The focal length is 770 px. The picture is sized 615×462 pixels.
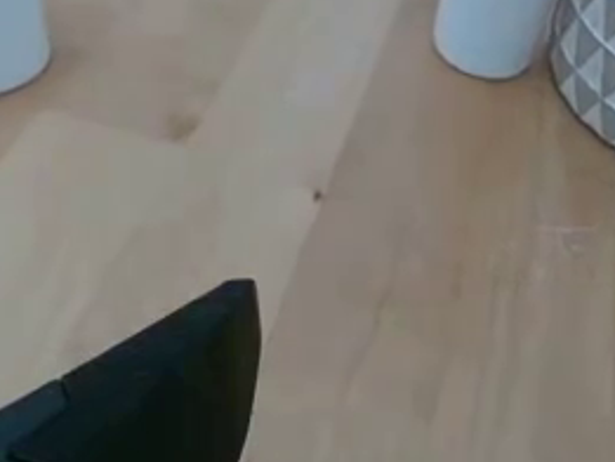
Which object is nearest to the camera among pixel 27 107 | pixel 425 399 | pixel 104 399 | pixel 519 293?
pixel 104 399

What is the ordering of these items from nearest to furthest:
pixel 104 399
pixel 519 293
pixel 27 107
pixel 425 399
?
pixel 104 399 < pixel 425 399 < pixel 519 293 < pixel 27 107

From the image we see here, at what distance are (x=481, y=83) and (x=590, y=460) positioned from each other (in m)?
0.146

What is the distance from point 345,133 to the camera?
0.257 meters

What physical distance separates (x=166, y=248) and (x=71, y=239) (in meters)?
0.025

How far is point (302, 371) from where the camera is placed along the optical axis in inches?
7.90

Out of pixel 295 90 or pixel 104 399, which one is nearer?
pixel 104 399

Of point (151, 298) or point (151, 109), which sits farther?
point (151, 109)

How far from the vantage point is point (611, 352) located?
20.8 cm

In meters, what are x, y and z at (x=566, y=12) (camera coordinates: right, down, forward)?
(0.094, -0.079, 0.263)

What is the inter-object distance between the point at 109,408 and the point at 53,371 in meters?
0.132

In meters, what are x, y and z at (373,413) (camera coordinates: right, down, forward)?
(0.017, 0.045, 0.194)

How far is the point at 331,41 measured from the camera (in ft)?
0.944

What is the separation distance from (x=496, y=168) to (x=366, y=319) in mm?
77

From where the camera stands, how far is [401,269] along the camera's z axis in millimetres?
223

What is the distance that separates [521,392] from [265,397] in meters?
0.067

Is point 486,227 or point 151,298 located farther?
point 486,227

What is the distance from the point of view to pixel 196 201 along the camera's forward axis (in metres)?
0.234

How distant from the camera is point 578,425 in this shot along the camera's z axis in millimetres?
194

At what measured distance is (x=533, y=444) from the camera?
191 mm

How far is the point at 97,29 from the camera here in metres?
0.281

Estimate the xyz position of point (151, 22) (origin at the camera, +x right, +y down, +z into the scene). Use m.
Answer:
(-0.056, -0.077, 0.286)

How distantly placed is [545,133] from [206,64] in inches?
4.85
